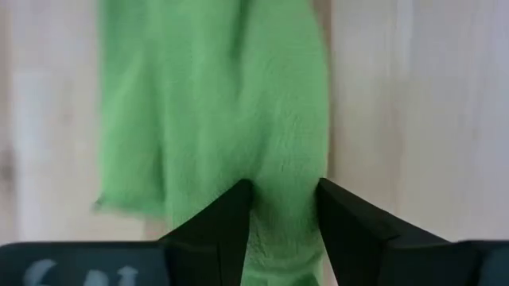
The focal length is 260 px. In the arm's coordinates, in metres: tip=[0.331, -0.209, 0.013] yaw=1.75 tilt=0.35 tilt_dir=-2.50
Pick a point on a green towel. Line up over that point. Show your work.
Green towel: pixel (285, 199)
Spot straight below the gripper: (280, 190)
Gap right in the image ≈ 0.003 m
Gap up in the image ≈ -0.002 m
Image right, in the arm's axes = (cos(yaw), sin(yaw)) = (cos(1.75), sin(1.75)) = (-0.178, 0.984)
Image up, in the arm's axes = (-sin(yaw), cos(yaw)) = (-0.984, -0.178)
Move = gap right × image right + gap up × image up = 0.003 × (-0.178, 0.984) + (-0.002) × (-0.984, -0.178) = (0.001, 0.003) m
New position = tip + move = (0.331, -0.209) + (0.001, 0.003) = (0.332, -0.206) m
Distance to move = √(0.001² + 0.003²) = 0.003 m
Lined up before moving (within 0.02 m)? 0.003 < 0.02, so yes
